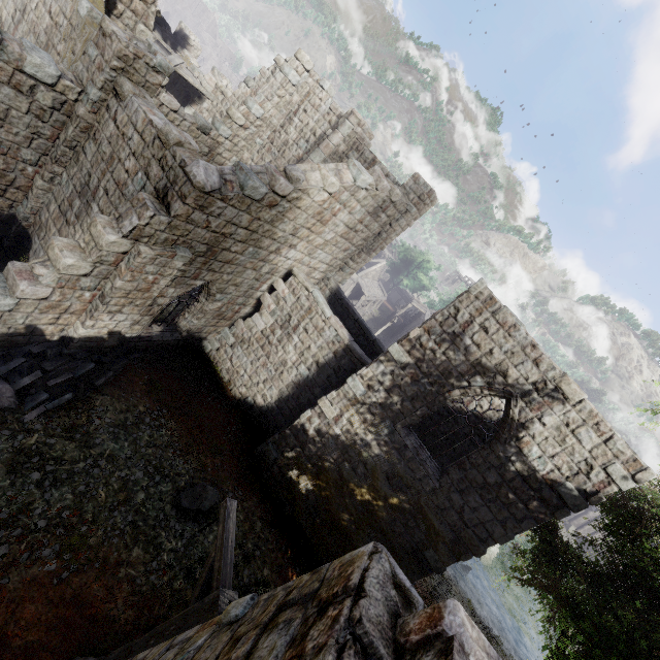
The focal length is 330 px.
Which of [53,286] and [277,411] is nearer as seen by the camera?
[53,286]

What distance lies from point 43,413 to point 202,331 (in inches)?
234

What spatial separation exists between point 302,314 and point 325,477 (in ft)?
19.5

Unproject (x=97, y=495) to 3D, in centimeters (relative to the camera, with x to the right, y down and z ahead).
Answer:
(-579, 412, 821)

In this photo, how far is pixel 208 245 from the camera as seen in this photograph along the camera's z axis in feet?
31.8

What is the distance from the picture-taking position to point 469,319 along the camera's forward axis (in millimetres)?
9266

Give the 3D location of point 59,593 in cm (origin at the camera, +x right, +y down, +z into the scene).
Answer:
(-544, 529, 663)

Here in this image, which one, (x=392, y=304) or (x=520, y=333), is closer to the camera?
(x=520, y=333)

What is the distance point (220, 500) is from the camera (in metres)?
10.5

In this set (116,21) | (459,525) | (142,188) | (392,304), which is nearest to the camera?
(142,188)

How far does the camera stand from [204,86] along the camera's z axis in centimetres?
1947

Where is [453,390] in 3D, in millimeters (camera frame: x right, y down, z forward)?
(3501, 1714, 9375)

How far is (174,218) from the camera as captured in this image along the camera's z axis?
8.13 m

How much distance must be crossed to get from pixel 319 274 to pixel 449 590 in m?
18.0

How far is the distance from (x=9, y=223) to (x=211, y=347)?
307 inches

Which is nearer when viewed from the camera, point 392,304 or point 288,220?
point 288,220

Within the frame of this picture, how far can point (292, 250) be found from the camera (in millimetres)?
12531

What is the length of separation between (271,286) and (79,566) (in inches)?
400

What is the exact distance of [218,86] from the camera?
19.7 m

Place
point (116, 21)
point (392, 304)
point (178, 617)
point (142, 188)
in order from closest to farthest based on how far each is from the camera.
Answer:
point (178, 617) < point (142, 188) < point (116, 21) < point (392, 304)

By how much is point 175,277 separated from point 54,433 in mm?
5105

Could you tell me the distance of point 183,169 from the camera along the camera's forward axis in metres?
7.93

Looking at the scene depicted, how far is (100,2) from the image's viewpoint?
34.0ft
